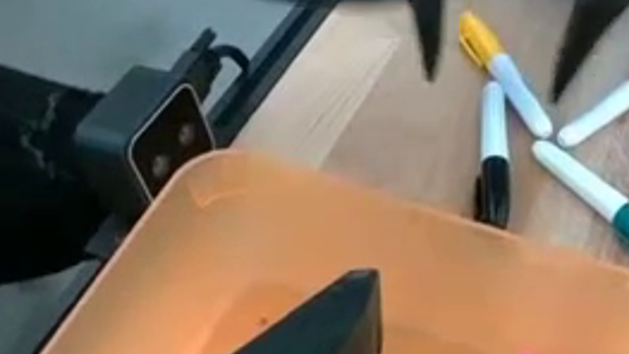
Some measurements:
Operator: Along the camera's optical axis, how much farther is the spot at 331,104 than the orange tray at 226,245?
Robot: 8.1 centimetres
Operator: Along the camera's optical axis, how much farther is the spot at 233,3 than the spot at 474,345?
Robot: 147.2 centimetres
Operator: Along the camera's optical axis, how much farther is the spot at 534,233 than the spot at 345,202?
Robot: 5.1 centimetres
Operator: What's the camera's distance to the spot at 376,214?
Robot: 26.1 centimetres
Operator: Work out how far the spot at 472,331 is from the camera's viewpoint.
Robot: 28.1 centimetres
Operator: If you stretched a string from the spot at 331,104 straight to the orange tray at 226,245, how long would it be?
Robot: 10.9 centimetres
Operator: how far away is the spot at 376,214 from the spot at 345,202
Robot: 1.1 centimetres
